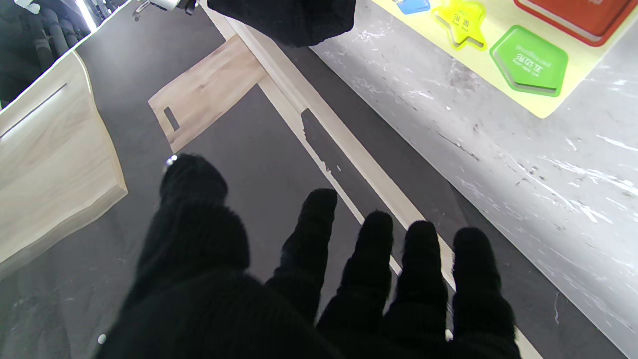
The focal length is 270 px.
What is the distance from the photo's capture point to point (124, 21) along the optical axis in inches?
32.21

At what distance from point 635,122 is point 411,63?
0.194 meters

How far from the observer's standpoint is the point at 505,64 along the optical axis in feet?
0.592

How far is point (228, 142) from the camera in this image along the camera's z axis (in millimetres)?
645

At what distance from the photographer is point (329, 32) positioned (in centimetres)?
26.7

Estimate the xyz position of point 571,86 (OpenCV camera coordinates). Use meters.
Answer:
(0.142, -0.051, 0.152)

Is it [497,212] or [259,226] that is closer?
[497,212]

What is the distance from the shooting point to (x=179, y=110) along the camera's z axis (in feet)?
2.262

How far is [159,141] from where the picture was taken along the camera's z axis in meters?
0.649

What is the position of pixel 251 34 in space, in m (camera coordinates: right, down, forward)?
(-0.182, -0.371, 0.710)

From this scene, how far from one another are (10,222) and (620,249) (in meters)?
1.105

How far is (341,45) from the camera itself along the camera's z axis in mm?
450

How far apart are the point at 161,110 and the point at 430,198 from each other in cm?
67.8

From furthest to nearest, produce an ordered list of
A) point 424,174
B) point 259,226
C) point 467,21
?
point 259,226 > point 424,174 > point 467,21

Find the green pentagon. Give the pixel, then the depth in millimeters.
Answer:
[531,62], 162 millimeters

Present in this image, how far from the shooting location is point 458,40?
20.1cm

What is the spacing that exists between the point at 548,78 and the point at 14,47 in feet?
11.385

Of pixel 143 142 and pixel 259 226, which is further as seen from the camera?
pixel 143 142
